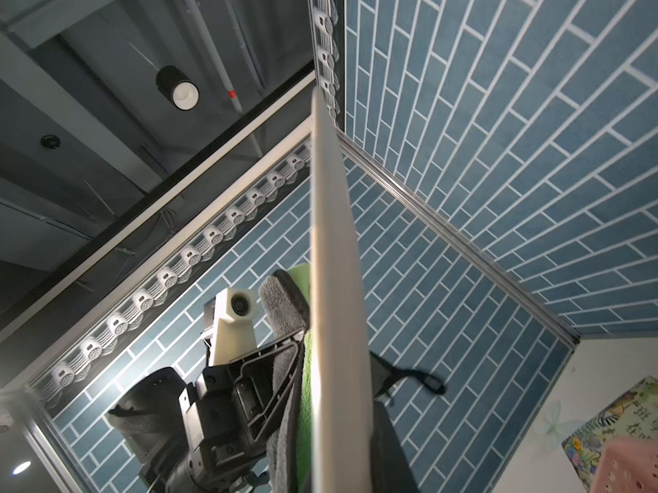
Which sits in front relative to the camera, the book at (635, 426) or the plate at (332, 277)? Looks like the plate.
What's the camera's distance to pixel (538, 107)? It's about 15.8 inches away.
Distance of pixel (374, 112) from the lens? Approximately 27.2 inches.
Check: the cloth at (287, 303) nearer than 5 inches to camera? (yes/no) no
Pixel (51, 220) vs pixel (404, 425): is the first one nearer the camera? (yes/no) no
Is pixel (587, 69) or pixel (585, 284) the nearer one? That would be pixel (587, 69).
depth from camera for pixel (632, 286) I'd say 18.5 inches.
